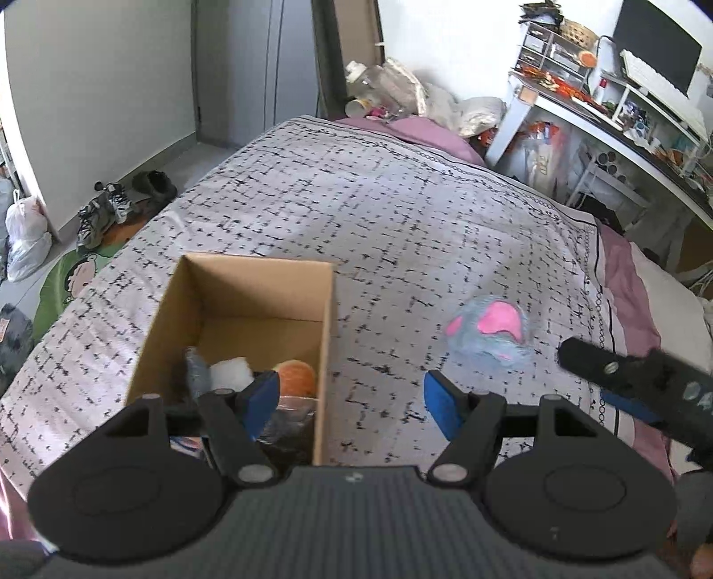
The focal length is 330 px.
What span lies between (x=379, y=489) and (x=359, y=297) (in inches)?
13.71

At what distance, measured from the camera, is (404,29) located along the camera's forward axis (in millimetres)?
864

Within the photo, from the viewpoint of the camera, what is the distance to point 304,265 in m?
0.301

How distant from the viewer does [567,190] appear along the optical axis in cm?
99.1

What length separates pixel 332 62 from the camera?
730 millimetres

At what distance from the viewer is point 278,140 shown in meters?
0.630

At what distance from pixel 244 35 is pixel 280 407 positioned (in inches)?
59.68

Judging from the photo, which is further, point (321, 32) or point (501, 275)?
point (321, 32)

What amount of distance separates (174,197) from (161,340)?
119.3cm

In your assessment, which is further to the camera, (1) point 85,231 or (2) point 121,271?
(1) point 85,231

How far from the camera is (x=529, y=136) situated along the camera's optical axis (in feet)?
2.873

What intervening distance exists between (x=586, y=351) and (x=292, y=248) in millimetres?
380

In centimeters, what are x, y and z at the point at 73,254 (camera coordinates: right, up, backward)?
(-108.6, 16.9, -93.7)

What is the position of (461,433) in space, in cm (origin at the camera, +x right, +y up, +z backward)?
(2.7, -3.4, -7.4)

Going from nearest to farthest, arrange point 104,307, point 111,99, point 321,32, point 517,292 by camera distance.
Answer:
point 104,307, point 517,292, point 321,32, point 111,99

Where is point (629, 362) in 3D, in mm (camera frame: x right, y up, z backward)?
(117, -28, -102)

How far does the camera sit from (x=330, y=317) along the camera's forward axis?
0.890 feet

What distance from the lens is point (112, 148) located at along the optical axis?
1.039 m

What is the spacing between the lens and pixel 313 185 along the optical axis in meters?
0.548

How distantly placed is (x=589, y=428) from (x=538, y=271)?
1.584 ft

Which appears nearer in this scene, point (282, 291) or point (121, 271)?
point (282, 291)

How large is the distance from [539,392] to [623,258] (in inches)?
18.13

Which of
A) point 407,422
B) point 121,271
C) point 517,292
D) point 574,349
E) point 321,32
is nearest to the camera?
point 574,349
